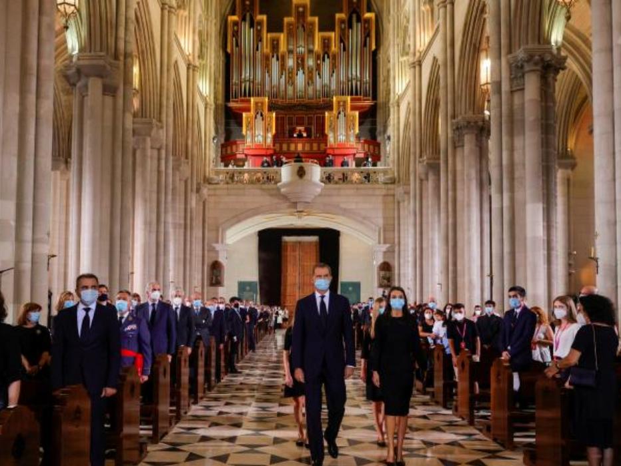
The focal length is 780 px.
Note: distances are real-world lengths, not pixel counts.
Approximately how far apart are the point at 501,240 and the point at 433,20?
1317cm

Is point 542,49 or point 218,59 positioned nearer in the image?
point 542,49

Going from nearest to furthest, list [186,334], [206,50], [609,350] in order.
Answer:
[609,350]
[186,334]
[206,50]

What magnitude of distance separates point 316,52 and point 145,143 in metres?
22.3

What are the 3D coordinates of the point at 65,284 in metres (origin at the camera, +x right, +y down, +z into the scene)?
(-9.33, 1.97, 29.39)

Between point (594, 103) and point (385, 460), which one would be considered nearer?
point (385, 460)

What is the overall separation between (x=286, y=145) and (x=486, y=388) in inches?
1267

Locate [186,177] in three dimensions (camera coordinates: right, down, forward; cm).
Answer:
(-508, -225, 3184)

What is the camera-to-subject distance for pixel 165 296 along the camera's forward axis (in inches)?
1073

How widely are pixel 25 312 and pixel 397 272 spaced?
3041 cm

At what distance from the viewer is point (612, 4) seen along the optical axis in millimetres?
12442

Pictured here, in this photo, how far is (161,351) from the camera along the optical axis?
11.1m

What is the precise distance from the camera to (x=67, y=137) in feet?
100

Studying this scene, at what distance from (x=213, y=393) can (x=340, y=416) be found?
7.22 m

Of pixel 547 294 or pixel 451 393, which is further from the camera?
pixel 547 294

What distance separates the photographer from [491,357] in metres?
12.4

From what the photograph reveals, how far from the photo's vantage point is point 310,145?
141 ft

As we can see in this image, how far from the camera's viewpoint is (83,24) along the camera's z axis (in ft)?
60.8

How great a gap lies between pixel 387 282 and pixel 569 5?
24.9 metres

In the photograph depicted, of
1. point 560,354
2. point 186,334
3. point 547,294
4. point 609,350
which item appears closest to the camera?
point 609,350

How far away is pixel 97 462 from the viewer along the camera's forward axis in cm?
660

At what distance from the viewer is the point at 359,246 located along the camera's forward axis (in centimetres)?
4952

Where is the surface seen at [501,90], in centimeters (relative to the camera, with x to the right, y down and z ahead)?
(440, -329, 1830)
